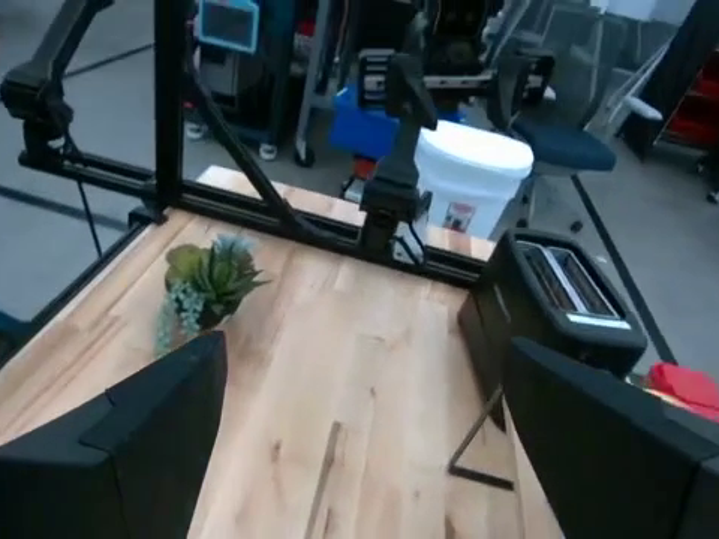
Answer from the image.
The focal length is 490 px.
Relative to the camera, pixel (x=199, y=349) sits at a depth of 9 cm.
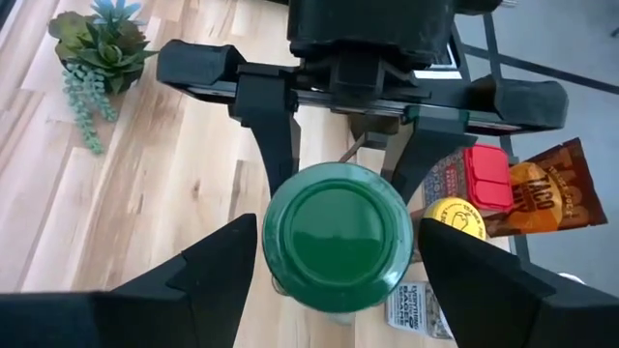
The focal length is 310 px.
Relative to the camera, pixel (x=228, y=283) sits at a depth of 8 cm.
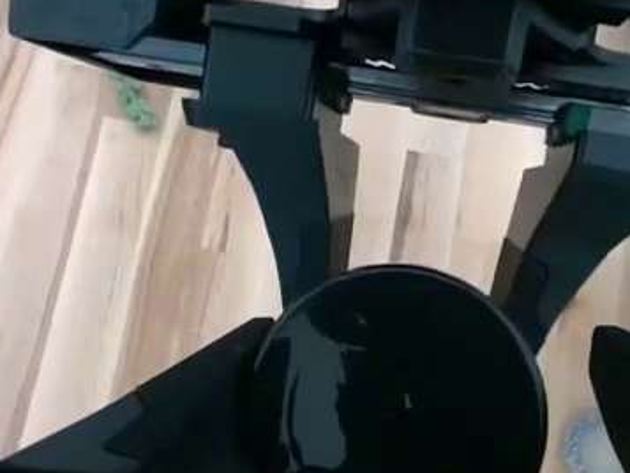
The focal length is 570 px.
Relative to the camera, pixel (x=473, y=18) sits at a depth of 10 cm.
